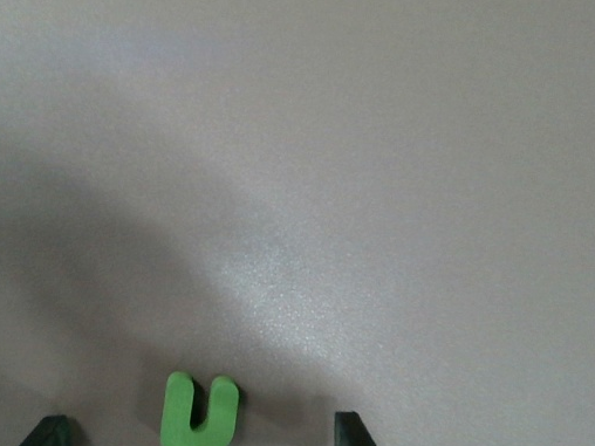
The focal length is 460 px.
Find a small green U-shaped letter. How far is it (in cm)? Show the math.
Position in the image: (211, 437)
Endpoints: (164, 409), (236, 418)
Size in pixels = √((236 - 164)² + (418 - 409)²) = 73 px
True size ≈ 2.3 cm
Distance from the camera = focal length × true size / size in pixels = 460 × 2.3 / 73 = 14.5 cm
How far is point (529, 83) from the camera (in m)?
0.16
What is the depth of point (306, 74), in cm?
15.1
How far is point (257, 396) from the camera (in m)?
0.15
